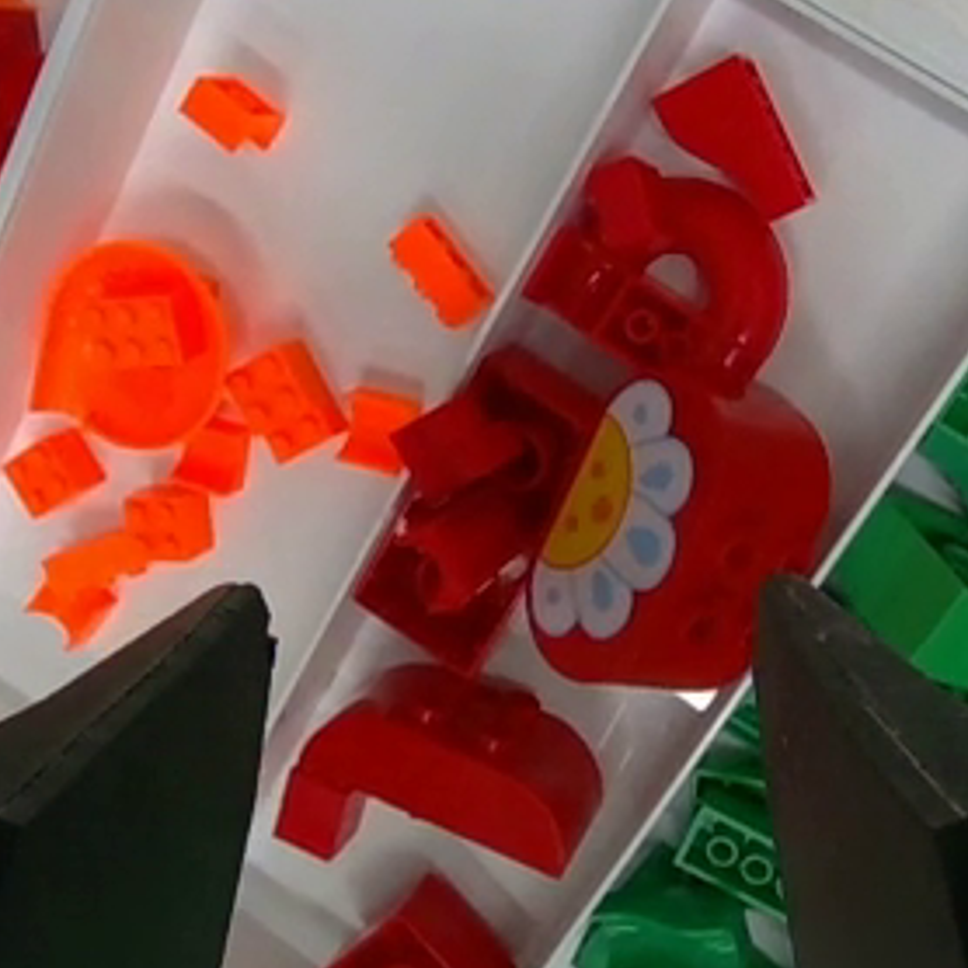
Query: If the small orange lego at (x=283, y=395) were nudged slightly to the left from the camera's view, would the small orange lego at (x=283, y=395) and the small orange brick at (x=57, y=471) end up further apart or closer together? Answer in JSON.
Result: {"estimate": "closer together"}
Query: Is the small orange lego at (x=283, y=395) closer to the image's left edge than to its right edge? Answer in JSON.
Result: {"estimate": "yes"}
